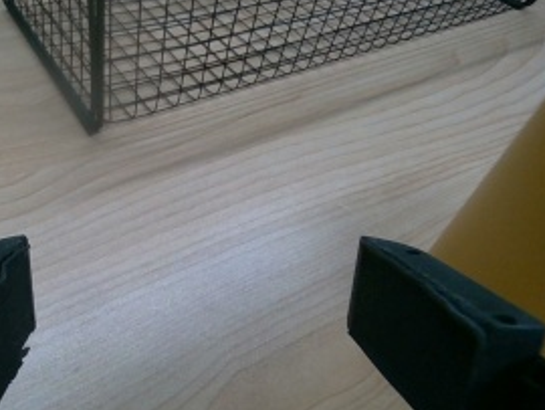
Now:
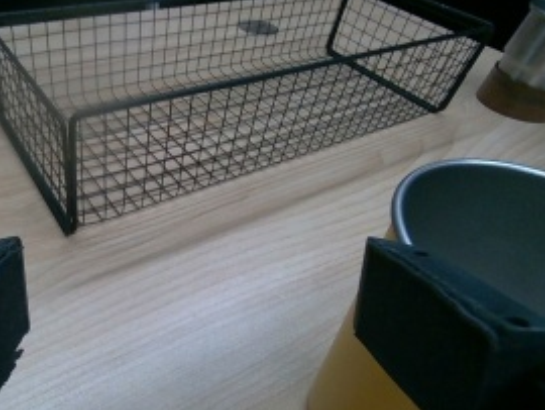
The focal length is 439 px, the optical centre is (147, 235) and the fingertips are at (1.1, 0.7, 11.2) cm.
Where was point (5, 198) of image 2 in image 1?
[16, 93]
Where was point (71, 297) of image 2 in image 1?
[98, 202]
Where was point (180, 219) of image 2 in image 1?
[223, 119]
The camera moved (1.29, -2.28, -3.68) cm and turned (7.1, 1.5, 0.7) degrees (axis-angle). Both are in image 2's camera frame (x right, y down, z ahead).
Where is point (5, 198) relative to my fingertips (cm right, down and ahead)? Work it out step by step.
Match in image 1: (16, 93)
Lens distortion: small
Corrected for the turn = (16, 93) rotated by (-7.1, -1.5, -0.7) degrees = (6, 152)
Parallax in y = 152 − 198 = -46 px
Pixels from centre = 152 − 235 = -83 px
Depth = (focal length × move down − pixels from centre × move ahead) / parallax = (439 × (-2.28) − (-83) × (-3.68)) / (-46) = (-1000.92 − 305.44) / (-46) = -1306.36 / (-46) = 28.4 cm
Right of the camera = (x − centre x) × depth / focal length = (5 − 147) × 28.4 / 439 = -9.2 cm
Down from the camera = (y − centre y) × depth / focal length = (198 − 235) × 28.4 / 439 = -2.4 cm
From the fingertips = (right, down, depth) − fingertips = (-9.2, -2.4, 28.4) − (1.1, 0.7, 11.2) = (-10.3, -3.1, 17.2) cm
Would the fingertips close on that exact spot? no
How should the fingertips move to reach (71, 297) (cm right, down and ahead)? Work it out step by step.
Match in image 1: (98, 202)
Lens distortion: small
Corrected for the turn = (98, 202) rotated by (-7.1, -1.5, -0.7) degrees = (86, 257)
Parallax in y = 257 − 297 = -40 px
Pixels from centre = 257 − 235 = 22 px
Depth = (focal length × move down − pixels from centre × move ahead) / parallax = (439 × (-2.28) − 22 × (-3.68)) / (-40) = (-1000.92 − (-80.96)) / (-40) = -919.96 / (-40) = 23.0 cm
Right of the camera = (x − centre x) × depth / focal length = (71 − 147) × 23.0 / 439 = -4.0 cm
Down from the camera = (y − centre y) × depth / focal length = (297 − 235) × 23.0 / 439 = 3.2 cm
From the fingertips = (right, down, depth) − fingertips = (-4.0, 3.2, 23.0) − (1.1, 0.7, 11.2) = (-5.1, 2.5, 11.8) cm
Would the fingertips close on that exact spot? no
